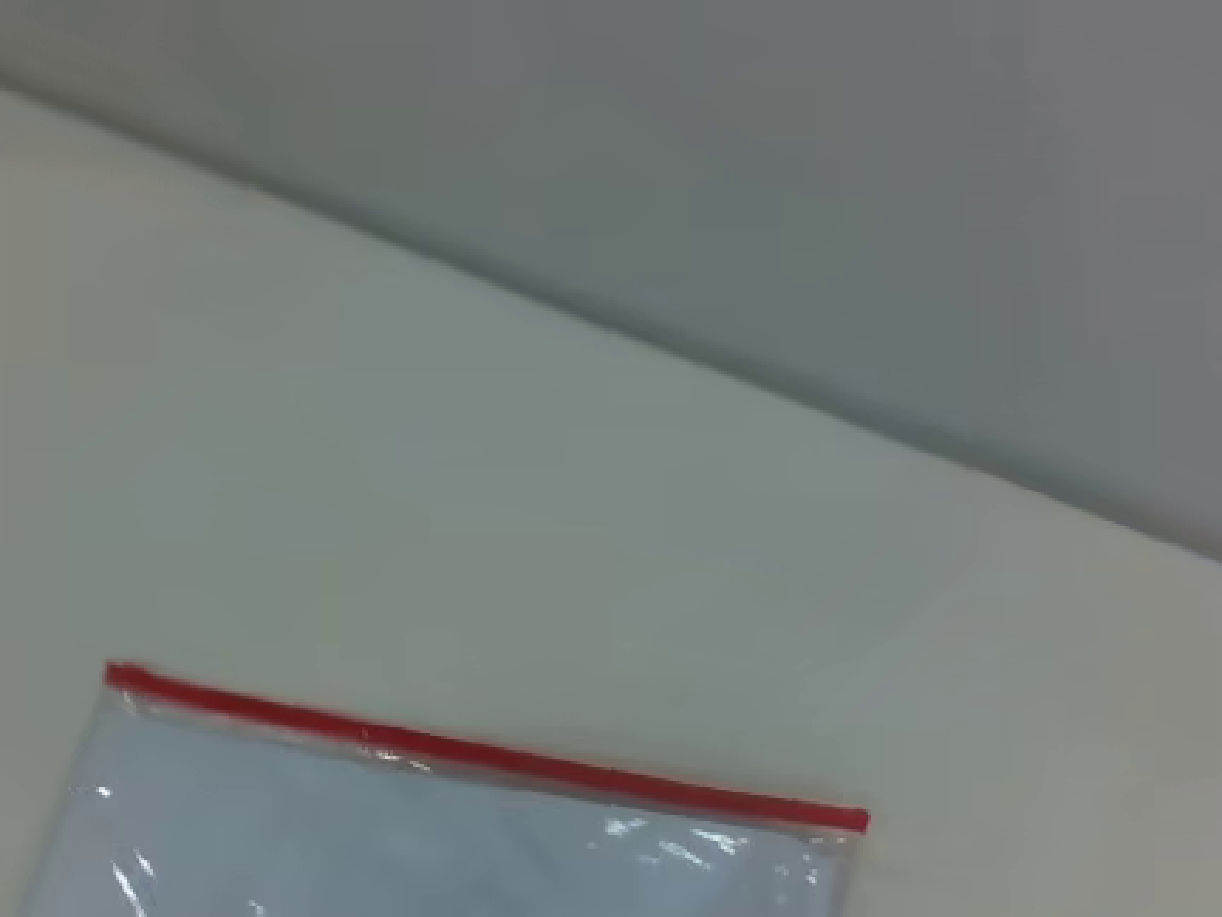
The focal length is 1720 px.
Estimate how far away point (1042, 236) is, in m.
0.637
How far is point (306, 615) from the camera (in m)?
0.751
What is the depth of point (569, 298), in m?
0.816
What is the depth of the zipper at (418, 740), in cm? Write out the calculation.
Real size ≈ 32.4 cm
Endpoints: (106, 679), (864, 829)
Apparent size = √((864 − 106)² + (829 − 679)²) = 773 px
Distance from the camera = focal length × real size ÷ apparent size = 1720 × 32.4 ÷ 773 = 72.1 cm
